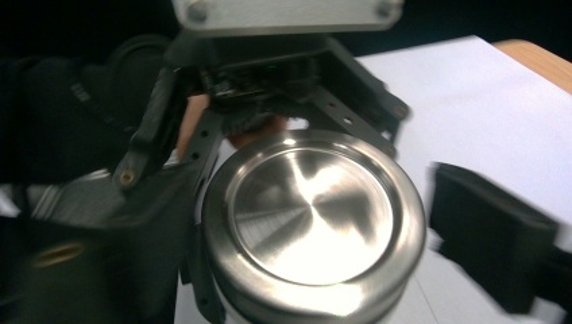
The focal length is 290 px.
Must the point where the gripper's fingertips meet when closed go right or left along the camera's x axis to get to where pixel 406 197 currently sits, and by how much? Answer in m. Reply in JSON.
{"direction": "right", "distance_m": 0.027}

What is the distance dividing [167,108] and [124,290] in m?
0.085

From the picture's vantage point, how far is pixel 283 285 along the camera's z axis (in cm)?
7.2

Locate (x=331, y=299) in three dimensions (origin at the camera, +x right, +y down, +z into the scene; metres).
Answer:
(0.011, 0.033, 0.070)

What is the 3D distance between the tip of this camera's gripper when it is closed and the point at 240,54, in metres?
0.055

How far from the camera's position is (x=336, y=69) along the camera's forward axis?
148 millimetres

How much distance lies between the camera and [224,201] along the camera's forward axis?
84mm

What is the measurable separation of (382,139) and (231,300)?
0.105m

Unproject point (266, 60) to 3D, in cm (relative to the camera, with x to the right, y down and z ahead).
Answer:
(-0.8, -4.0, 11.7)

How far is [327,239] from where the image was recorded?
79 mm

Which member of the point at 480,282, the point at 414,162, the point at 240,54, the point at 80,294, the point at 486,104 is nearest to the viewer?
the point at 80,294

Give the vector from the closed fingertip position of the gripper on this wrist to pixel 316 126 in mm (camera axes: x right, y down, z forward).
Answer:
(7, -24, 34)

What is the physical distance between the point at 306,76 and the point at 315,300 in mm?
95

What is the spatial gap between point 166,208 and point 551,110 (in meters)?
0.463

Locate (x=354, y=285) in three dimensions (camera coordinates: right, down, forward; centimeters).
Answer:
(1.7, 3.1, 7.2)

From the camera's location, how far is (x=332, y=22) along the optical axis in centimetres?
9.4

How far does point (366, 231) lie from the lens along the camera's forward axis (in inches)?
3.16

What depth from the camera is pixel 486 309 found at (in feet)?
0.716

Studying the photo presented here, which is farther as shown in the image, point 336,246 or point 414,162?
point 414,162

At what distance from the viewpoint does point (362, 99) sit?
0.152m

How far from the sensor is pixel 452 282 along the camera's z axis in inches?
9.23

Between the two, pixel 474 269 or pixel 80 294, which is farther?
pixel 474 269

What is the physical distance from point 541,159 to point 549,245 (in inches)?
12.89

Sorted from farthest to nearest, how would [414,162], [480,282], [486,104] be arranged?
[486,104] > [414,162] > [480,282]

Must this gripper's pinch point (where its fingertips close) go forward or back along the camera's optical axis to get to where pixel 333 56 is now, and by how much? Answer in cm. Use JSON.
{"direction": "forward", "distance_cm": 3.1}

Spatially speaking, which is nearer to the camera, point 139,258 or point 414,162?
point 139,258

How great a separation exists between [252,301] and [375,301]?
3.0 centimetres
